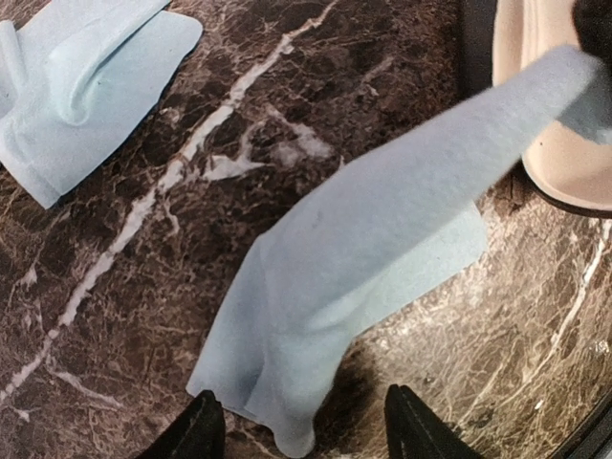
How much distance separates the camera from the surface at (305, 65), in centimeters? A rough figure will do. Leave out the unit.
11
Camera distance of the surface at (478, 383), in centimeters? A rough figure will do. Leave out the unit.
11
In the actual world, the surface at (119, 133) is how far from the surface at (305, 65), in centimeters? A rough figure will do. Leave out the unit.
7
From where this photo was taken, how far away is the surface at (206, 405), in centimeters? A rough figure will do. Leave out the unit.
8
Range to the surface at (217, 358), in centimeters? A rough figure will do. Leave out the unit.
10
